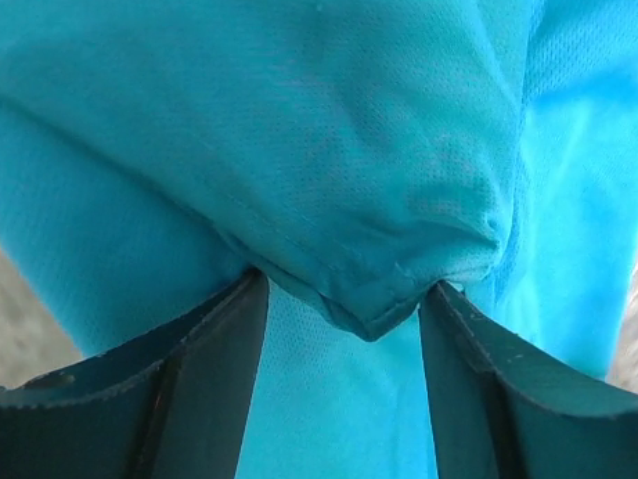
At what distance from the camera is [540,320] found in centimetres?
22.2

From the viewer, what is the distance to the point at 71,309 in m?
0.127

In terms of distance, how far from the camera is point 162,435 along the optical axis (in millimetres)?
84

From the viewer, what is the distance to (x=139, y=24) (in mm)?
101

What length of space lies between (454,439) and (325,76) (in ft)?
0.263

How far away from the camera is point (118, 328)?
133mm

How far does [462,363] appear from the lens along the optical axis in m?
0.090

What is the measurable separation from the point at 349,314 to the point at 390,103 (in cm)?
6.1

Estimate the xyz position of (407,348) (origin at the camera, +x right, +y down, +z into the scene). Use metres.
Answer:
(0.031, 0.038, 0.188)

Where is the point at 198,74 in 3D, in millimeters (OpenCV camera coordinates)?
(-24, -34, 110)

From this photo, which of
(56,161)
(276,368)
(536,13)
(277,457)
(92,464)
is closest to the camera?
(92,464)

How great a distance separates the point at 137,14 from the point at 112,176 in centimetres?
3.4

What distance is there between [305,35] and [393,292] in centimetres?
7.5

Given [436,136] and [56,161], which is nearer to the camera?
[56,161]

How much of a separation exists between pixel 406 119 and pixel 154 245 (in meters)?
0.067

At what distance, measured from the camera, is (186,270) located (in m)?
0.134

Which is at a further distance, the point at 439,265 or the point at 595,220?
the point at 595,220

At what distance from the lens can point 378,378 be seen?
18.9 cm

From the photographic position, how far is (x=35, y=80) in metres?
0.100

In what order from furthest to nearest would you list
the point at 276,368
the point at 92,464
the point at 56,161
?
1. the point at 276,368
2. the point at 56,161
3. the point at 92,464

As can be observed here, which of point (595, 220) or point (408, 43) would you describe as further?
point (595, 220)

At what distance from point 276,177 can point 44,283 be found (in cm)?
5.5

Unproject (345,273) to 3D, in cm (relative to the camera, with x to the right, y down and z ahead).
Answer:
(0.8, 0.9, 15.0)
